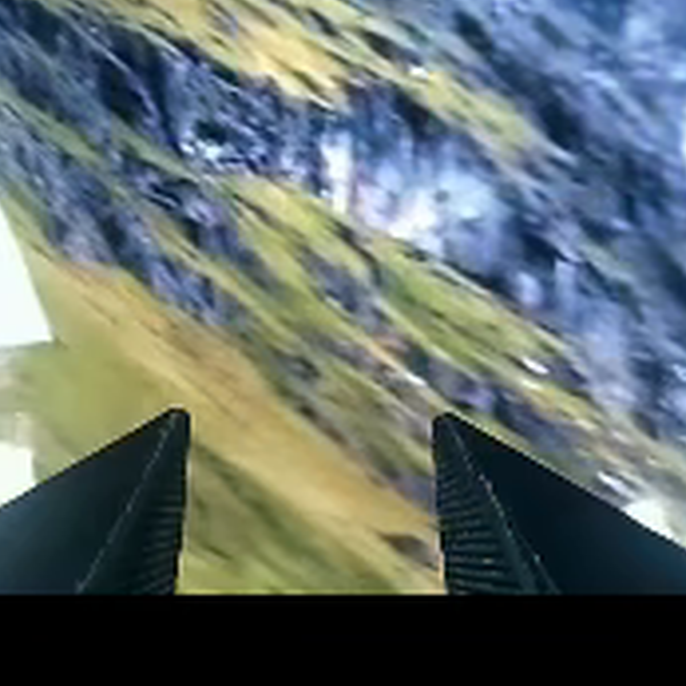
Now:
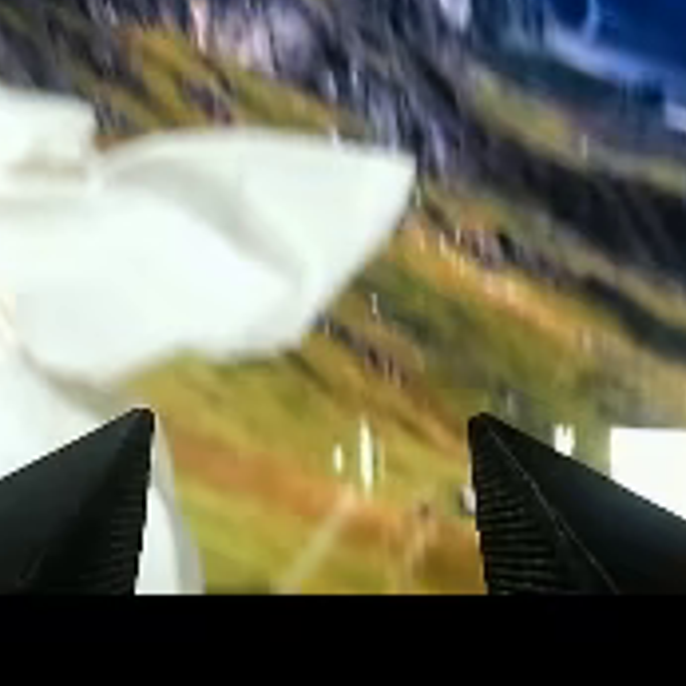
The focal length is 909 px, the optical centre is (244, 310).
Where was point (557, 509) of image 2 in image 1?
on the gripper
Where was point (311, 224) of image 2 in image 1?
hidden
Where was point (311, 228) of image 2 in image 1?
hidden
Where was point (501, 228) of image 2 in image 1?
out of view
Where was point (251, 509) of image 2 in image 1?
out of view
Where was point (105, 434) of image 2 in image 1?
on the gripper
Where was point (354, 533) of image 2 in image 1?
out of view
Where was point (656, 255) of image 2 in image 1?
out of view
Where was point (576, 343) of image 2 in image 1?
out of view
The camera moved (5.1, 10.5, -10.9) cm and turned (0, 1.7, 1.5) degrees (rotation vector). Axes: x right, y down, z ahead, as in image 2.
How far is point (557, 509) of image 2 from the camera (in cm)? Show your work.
Same point in image 1: it moves with the camera, so can't triangulate
Estimated depth ≈ 13.8 cm
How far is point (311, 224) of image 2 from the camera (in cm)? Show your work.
Same point in image 1: hidden, so can't triangulate
Estimated depth ≈ 46.0 cm
